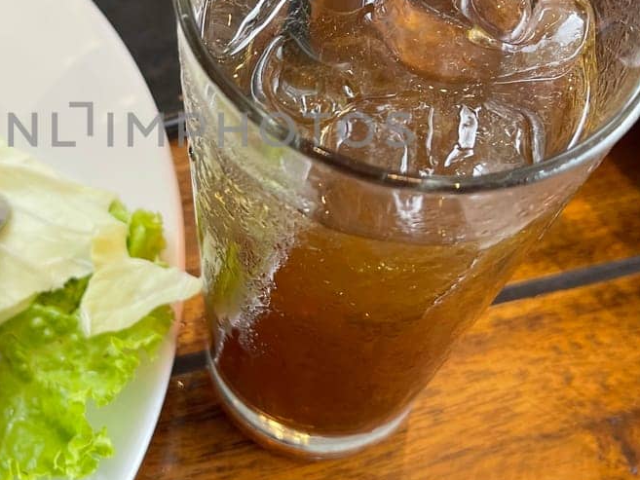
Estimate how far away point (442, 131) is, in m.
0.24
